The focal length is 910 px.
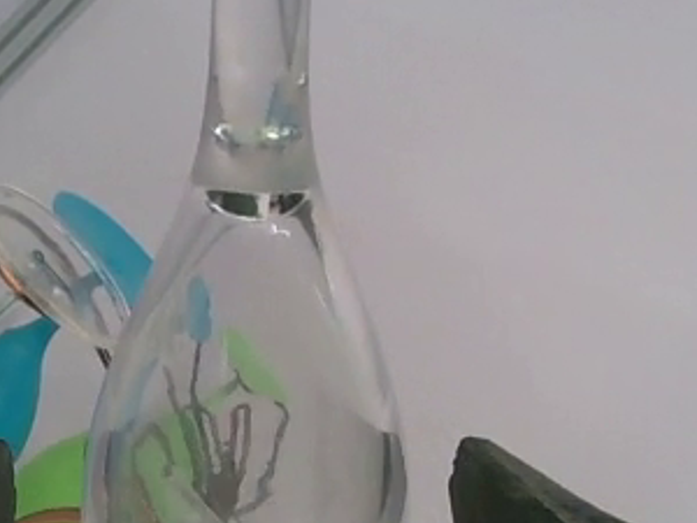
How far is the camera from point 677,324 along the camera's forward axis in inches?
26.25

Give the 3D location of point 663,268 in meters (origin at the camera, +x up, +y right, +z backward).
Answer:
(-0.007, 0.222, -0.675)

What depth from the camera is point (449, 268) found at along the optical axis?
721 mm

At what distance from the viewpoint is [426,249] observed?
72.8 centimetres

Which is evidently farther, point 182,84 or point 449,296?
point 182,84

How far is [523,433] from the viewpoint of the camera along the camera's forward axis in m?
0.687

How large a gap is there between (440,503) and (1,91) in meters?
0.569

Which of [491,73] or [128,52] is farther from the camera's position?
[128,52]

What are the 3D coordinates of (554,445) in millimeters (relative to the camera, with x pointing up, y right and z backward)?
(-136, 151, -680)

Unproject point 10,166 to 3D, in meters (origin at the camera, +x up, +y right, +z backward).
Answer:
(0.092, -0.326, -0.857)

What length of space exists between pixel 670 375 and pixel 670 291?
5.9 cm

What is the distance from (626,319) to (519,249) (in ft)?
0.302

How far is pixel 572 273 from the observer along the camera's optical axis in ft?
2.274

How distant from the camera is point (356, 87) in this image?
76.4 centimetres

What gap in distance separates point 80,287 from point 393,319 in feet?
1.474

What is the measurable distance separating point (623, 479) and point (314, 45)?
422mm

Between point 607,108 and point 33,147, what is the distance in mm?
511

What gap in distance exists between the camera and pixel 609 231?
690 mm

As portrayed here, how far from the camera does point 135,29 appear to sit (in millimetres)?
844

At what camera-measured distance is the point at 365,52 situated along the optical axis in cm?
76.7
